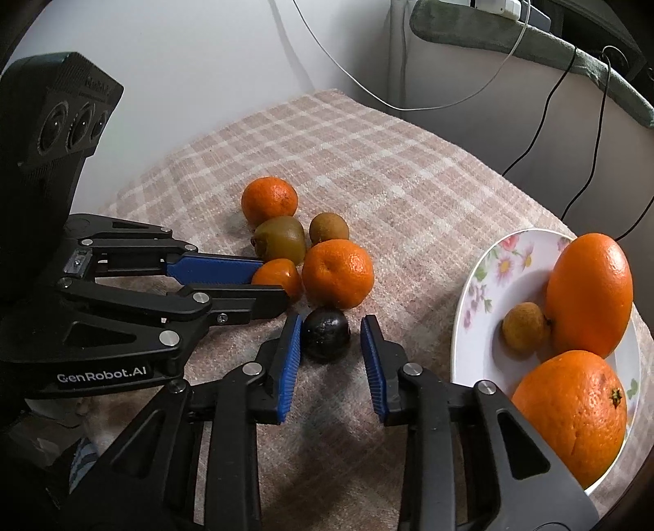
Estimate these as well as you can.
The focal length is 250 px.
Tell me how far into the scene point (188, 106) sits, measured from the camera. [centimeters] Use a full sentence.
The range from the camera to point (188, 106) is 25.0 cm.
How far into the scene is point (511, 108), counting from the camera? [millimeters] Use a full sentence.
Point (511, 108) appears at a camera distance of 247 mm.
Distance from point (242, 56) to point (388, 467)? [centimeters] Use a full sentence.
Measured point to point, point (388, 467) and point (242, 56) are 42.8 cm apart.
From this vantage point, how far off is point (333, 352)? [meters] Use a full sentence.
From the lens, point (333, 352) is about 0.113 m away.
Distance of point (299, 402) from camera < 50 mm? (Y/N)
N
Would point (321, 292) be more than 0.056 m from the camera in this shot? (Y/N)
Y
